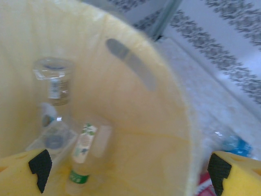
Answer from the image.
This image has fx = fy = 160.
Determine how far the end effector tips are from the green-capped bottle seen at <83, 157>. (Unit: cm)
The distance from the fingertips to the green-capped bottle seen at <83, 157> is 24.6 centimetres.
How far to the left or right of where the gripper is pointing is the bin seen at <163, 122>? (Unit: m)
Laterally, the bin seen at <163, 122> lies away from the gripper tips by 0.040 metres right.
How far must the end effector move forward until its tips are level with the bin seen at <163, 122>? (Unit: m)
Measured along the approach axis, the fingertips are short of the bin seen at <163, 122> by 0.088 metres.
